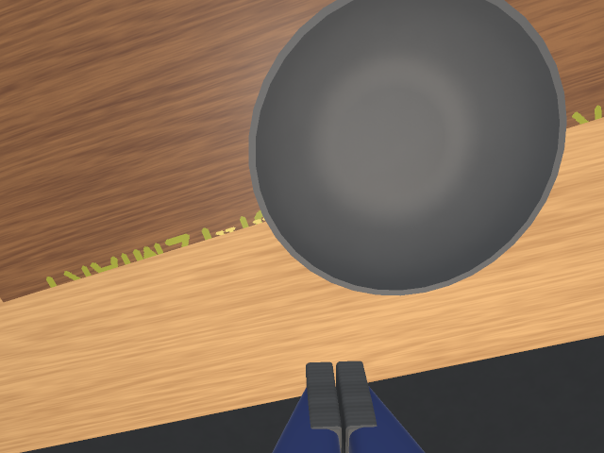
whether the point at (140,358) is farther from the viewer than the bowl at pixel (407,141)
yes
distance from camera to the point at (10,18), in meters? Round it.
~0.19 m
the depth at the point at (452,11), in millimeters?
~171 mm
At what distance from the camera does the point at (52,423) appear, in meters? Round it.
~0.28 m
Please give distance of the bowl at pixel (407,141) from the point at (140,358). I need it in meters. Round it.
~0.20 m
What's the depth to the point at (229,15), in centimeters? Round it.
~19 cm
